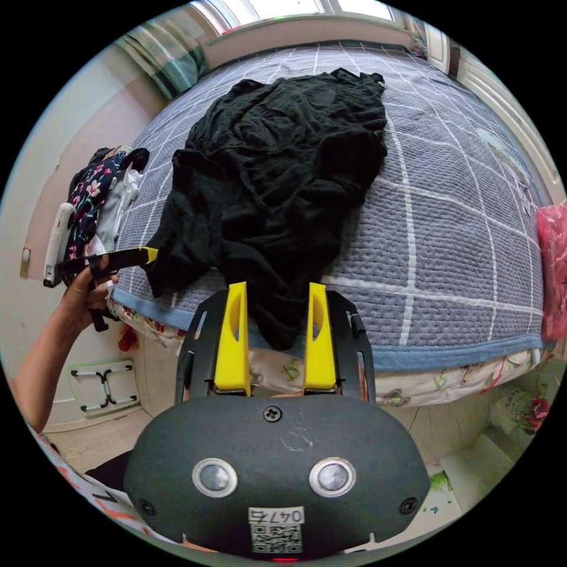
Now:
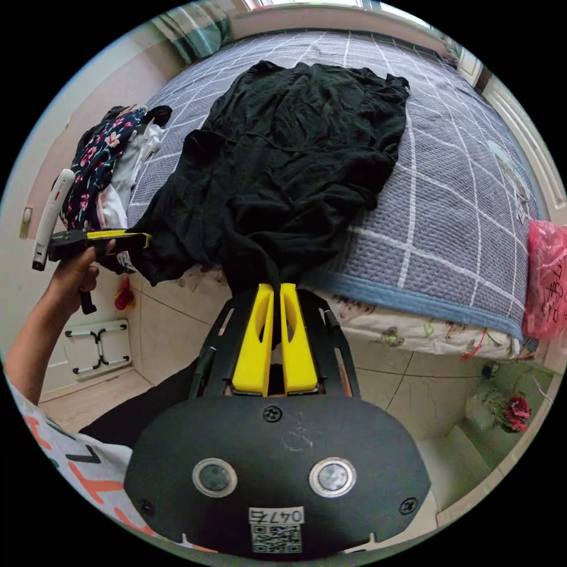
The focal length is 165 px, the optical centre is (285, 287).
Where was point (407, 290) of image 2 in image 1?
[412, 346]
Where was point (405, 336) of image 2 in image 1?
[411, 395]
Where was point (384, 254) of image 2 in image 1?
[379, 308]
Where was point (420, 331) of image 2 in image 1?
[429, 386]
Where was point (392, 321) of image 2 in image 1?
[394, 383]
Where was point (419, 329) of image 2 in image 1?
[428, 384]
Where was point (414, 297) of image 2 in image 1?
[420, 352]
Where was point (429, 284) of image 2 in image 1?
[439, 333]
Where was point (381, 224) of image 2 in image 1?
[372, 268]
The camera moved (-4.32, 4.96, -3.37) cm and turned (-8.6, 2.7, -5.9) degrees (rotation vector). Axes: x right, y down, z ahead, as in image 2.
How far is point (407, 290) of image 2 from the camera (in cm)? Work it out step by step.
Same point in image 1: (412, 346)
Lens distortion: too large to triangulate
Estimated depth: about 18.7 cm
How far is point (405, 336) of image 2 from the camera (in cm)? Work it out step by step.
Same point in image 1: (411, 395)
Lens distortion: too large to triangulate
Estimated depth: about 19.7 cm
